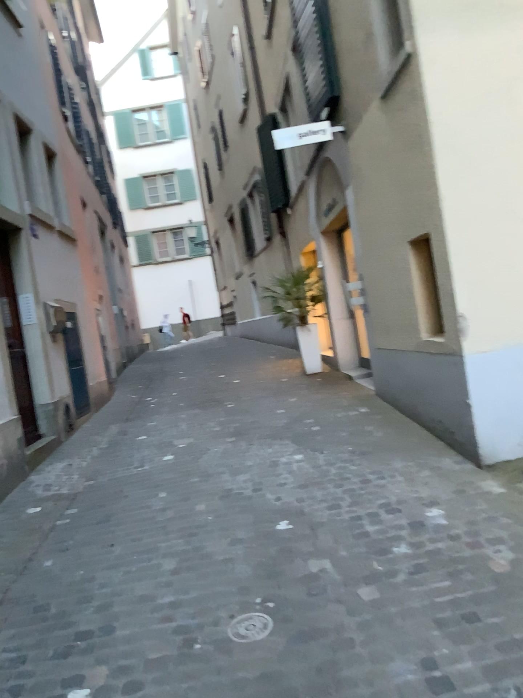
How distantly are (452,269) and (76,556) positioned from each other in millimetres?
2818

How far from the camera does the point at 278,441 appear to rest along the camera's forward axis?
4918 mm

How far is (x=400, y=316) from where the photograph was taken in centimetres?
464

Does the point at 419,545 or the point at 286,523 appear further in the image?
the point at 286,523

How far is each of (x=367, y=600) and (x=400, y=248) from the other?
2.70m

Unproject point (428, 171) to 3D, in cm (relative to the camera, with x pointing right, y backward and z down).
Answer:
(105, -363, -107)

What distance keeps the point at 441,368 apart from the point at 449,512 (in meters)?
1.15

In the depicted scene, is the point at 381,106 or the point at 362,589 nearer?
the point at 362,589

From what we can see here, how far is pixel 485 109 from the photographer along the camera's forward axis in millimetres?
3650

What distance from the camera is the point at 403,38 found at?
3.80 meters

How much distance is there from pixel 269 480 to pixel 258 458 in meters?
0.55

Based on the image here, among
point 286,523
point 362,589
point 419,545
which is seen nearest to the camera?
point 362,589

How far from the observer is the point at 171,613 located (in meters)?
2.52

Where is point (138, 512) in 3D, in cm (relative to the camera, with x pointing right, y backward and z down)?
(-80, -379, 112)

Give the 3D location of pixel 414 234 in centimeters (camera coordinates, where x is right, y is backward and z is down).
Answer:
(108, -404, -75)

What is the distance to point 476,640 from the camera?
2.05 m

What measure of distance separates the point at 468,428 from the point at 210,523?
1714 mm

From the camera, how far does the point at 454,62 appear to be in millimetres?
3627

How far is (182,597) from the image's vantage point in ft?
8.66

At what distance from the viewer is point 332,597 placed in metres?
2.46

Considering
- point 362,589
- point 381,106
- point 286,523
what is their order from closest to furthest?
point 362,589 < point 286,523 < point 381,106

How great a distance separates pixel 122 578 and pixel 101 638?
19.3 inches
